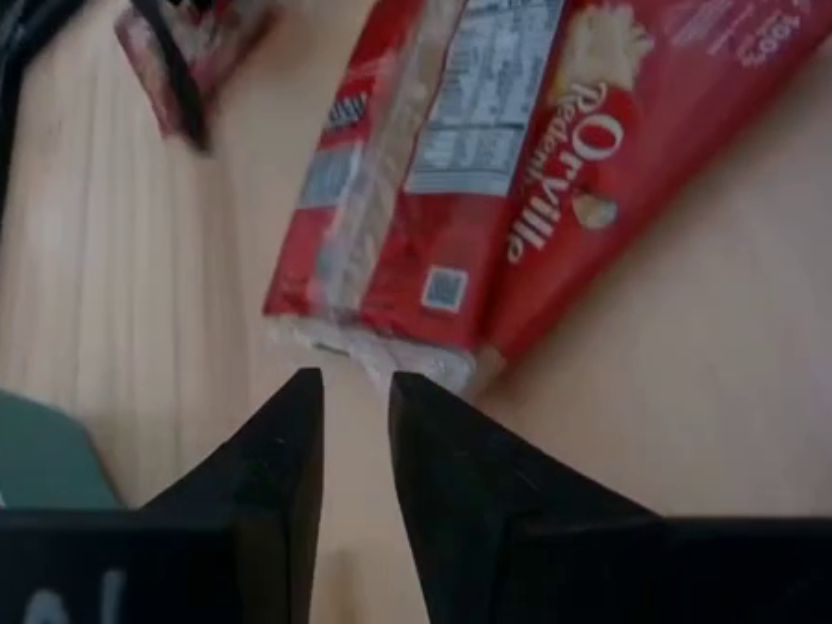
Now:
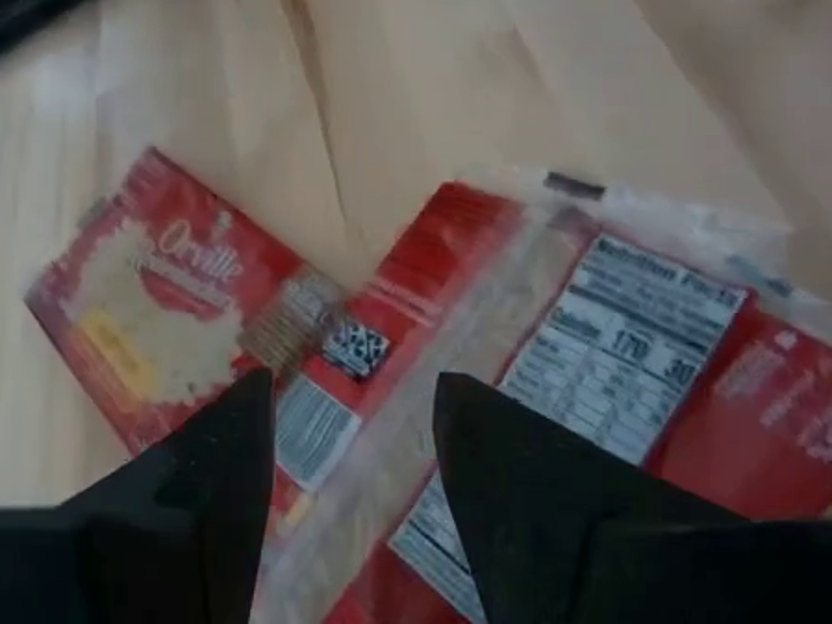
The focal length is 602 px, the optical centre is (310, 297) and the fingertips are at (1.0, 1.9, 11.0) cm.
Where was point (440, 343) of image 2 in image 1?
[400, 77]
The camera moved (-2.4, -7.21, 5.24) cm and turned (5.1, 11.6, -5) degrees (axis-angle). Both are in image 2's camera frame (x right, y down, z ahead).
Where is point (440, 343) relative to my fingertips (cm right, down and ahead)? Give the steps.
Match in image 1: (400, 77)
Lens distortion: small
With the camera's turn undone = (400, 77) rotated by (-5.1, -11.6, 5) degrees = (293, 141)
Shift in y = 141 - 343 = -202 px
Pixels from centre = 141 - 297 = -156 px
Depth = (focal length × move down - pixels from centre × move ahead) / shift = (602 × (-7.21) - (-156) × 5.24) / (-202) = (-4340.42 - (-817.44)) / (-202) = -3522.98 / (-202) = 17.4 cm
Right of the camera = (x - centre x) × depth / focal length = (440 - 310) × 17.4 / 602 = 3.8 cm
Down from the camera = (y - centre y) × depth / focal length = (343 - 297) × 17.4 / 602 = 1.3 cm
Offset = (right, down, depth) - fingertips = (3.8, 1.3, 17.4) - (1.0, 1.9, 11.0) = (2.8, -0.6, 6.4) cm
If I closed now, would that point be between the fingertips? no
